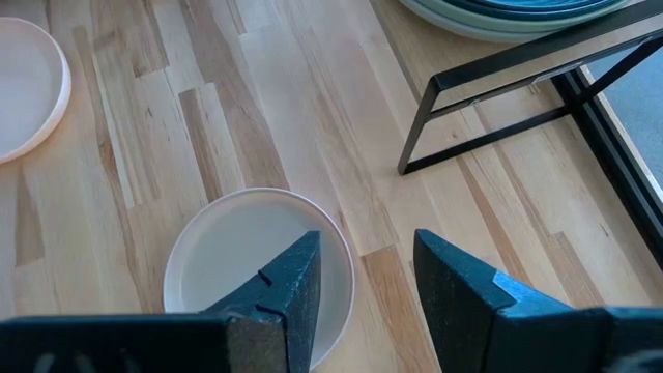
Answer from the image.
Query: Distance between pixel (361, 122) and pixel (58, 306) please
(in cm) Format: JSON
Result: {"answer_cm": 37.2}
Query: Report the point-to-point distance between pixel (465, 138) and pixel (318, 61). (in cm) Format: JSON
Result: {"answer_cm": 19.1}
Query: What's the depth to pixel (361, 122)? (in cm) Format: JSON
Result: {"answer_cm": 37.7}
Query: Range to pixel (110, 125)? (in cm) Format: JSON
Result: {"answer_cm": 38.7}
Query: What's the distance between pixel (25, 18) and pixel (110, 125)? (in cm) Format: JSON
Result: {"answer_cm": 19.9}
